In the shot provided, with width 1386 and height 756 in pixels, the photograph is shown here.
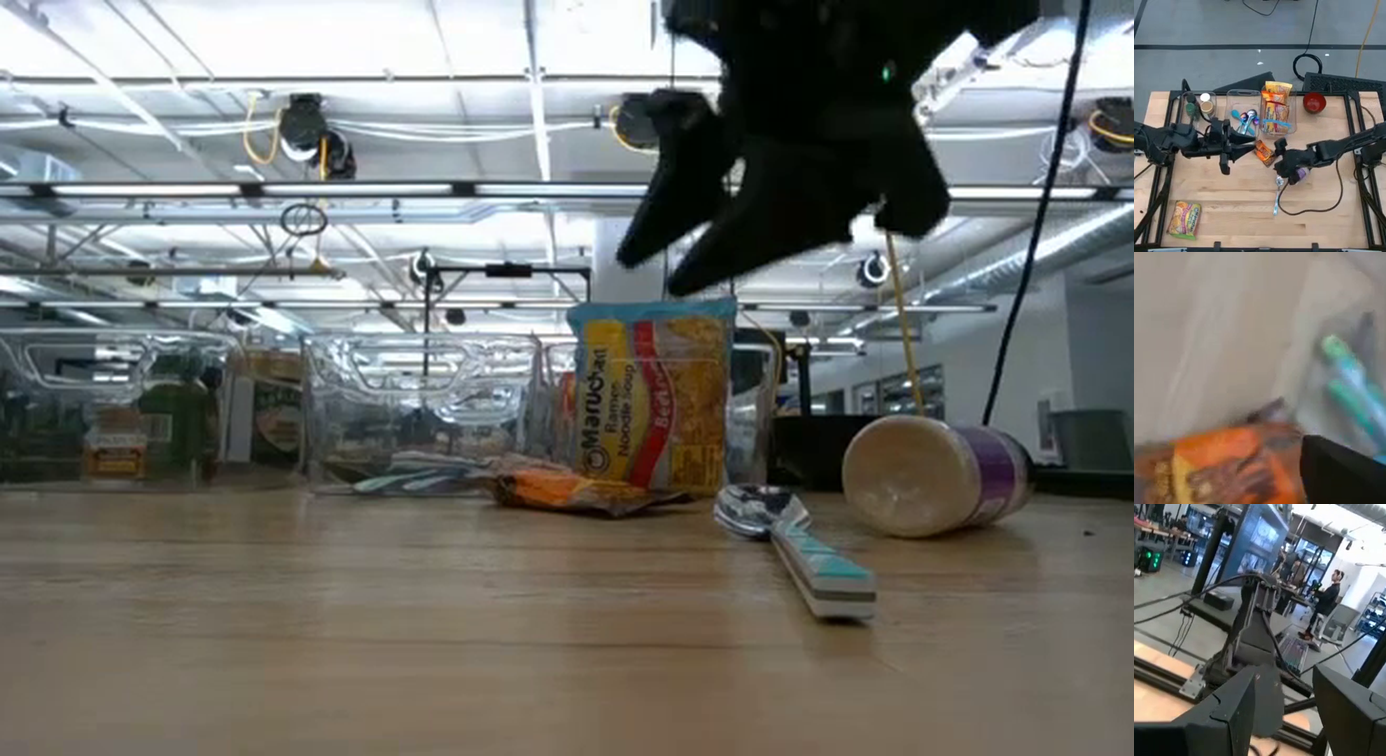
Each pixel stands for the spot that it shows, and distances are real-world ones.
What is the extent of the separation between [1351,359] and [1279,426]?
3.83 inches

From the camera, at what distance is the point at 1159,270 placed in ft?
0.846

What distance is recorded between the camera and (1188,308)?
265 millimetres

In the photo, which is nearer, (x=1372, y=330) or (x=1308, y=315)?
(x=1308, y=315)

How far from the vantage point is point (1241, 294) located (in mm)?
300

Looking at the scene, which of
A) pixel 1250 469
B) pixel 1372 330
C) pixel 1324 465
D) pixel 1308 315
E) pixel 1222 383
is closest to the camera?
pixel 1324 465

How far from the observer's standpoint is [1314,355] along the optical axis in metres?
0.334

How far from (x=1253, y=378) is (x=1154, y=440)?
0.087 metres

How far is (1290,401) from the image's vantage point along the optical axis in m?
0.304

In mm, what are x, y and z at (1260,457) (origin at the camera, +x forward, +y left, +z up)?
(242, 1, -45)

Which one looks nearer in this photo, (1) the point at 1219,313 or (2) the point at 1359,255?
(1) the point at 1219,313

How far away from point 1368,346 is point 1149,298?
0.634 ft

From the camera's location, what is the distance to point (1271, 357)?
30.4 cm

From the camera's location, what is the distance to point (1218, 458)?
9.02 inches

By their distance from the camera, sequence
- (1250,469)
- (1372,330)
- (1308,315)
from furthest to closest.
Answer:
(1372,330)
(1308,315)
(1250,469)

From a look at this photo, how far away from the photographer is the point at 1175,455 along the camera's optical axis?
8.65 inches

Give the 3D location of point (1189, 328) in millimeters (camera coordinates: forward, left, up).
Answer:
(262, 44, 31)

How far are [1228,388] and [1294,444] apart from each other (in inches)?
2.07

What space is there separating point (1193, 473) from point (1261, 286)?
0.155 m

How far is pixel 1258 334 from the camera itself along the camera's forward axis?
301 millimetres

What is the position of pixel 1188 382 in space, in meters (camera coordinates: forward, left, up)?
(0.252, 0.043, -0.002)

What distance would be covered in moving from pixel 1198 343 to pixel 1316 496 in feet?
0.581

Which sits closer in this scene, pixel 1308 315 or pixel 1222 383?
pixel 1222 383
